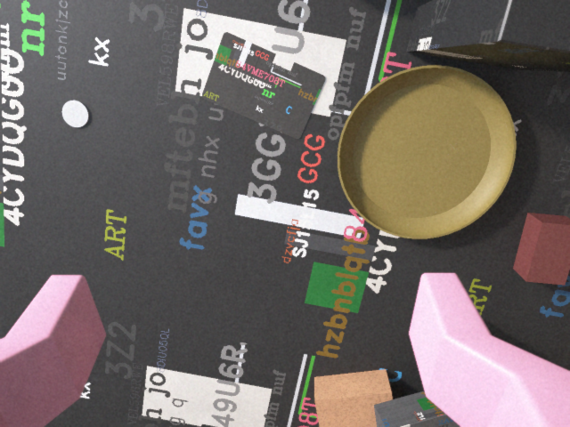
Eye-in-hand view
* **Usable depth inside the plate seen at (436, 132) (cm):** 1.4
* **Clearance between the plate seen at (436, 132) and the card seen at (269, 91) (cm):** 3.0
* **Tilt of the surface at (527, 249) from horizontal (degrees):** 90
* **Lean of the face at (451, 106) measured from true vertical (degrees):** 90
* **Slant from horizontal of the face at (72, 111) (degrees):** 0
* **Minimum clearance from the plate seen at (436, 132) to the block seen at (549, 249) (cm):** 3.8
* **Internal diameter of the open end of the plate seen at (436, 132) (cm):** 13.3
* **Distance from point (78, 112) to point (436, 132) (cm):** 29.0
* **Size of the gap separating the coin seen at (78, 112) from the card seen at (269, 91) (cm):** 9.6
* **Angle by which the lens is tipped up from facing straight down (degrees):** 19
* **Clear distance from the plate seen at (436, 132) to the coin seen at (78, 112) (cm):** 20.5
